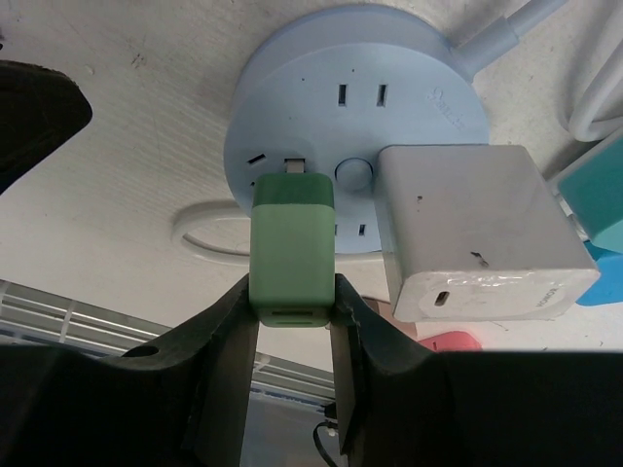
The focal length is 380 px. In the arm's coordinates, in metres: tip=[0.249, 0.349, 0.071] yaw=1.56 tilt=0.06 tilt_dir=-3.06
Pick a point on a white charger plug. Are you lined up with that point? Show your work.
White charger plug: pixel (481, 245)
Going straight down, the gripper lands at: (295, 281)
Gap right in the image ≈ 0.055 m
Gap up in the image ≈ 0.041 m
Image right, in the arm's axes = (cos(yaw), sin(yaw)) = (cos(1.56), sin(1.56)) = (0.011, 1.000)
Image up, in the arm's axes = (-sin(yaw), cos(yaw)) = (-1.000, 0.011)
Move = gap right · image right + gap up · image up = 0.055 · (0.011, 1.000) + 0.041 · (-1.000, 0.011) = (-0.040, 0.055) m
New position = tip + move = (0.249, 0.349) + (-0.040, 0.055) = (0.209, 0.404) m
Length of the move = √((-0.040)² + 0.055²) = 0.068 m
Lined up (within 0.02 m)? 0.068 ≥ 0.02, so no
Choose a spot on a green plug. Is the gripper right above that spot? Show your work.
Green plug: pixel (293, 216)
Going straight down, the gripper lands at: (295, 281)
Gap right in the image ≈ 0.000 m
Gap up in the image ≈ 0.036 m
Image right, in the arm's axes = (cos(yaw), sin(yaw)) = (cos(1.56), sin(1.56)) = (0.011, 1.000)
Image up, in the arm's axes = (-sin(yaw), cos(yaw)) = (-1.000, 0.011)
Move = gap right · image right + gap up · image up = 0.000 · (0.011, 1.000) + 0.036 · (-1.000, 0.011) = (-0.036, 0.000) m
New position = tip + move = (0.249, 0.349) + (-0.036, 0.000) = (0.213, 0.349) m
Length of the move = √((-0.036)² + 0.000²) = 0.036 m
Lined up (within 0.02 m)? 0.036 ≥ 0.02, so no
